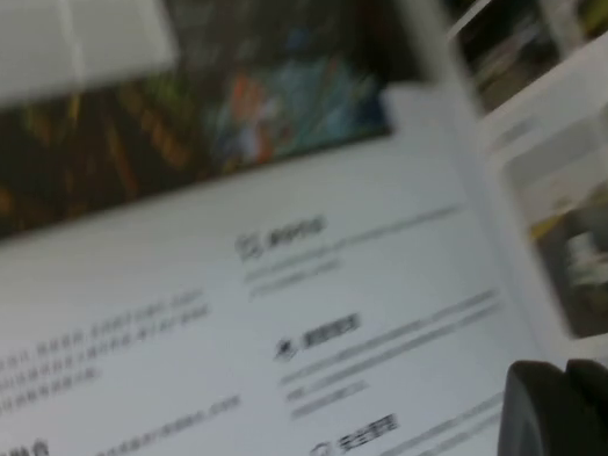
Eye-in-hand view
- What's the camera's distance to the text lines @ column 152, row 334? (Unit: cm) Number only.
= 20
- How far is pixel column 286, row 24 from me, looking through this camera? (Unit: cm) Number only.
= 25
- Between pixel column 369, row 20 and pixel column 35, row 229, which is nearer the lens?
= pixel column 35, row 229
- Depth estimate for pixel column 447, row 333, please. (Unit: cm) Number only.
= 24
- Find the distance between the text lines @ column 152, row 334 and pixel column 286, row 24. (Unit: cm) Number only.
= 12
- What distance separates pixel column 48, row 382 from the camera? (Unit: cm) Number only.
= 19
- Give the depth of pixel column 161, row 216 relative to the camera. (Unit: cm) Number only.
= 21
